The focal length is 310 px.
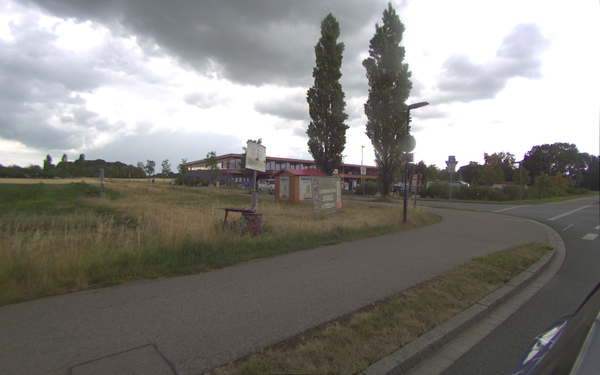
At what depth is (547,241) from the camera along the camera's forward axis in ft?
25.8

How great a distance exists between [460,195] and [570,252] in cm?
2810

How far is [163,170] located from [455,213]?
71.2 m

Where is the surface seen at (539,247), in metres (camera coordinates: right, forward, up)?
(5.43, 6.92, -1.35)

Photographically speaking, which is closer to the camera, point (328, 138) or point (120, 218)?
point (120, 218)

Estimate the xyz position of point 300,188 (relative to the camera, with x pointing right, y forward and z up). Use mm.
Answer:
(333, 22016, -327)

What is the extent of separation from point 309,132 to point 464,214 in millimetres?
18807

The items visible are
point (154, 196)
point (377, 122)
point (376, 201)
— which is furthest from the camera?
point (154, 196)

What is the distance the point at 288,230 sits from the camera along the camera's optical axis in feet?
28.9

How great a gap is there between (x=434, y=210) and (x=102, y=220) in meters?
16.0

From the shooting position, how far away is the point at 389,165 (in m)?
24.0

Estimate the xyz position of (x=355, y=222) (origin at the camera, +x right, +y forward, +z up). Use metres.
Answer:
(2.14, 11.13, -1.33)

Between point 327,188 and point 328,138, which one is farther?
point 328,138

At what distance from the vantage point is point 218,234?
26.0ft

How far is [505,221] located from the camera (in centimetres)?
1227

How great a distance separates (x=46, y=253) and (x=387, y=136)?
834 inches

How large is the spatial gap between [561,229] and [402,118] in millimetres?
14331

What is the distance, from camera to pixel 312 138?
1223 inches

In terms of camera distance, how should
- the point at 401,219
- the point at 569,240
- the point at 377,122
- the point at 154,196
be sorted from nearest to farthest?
1. the point at 569,240
2. the point at 401,219
3. the point at 377,122
4. the point at 154,196

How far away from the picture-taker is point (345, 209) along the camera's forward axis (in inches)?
653

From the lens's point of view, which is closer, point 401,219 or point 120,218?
point 401,219

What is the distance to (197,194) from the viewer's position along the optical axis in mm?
31642

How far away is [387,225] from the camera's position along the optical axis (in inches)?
392
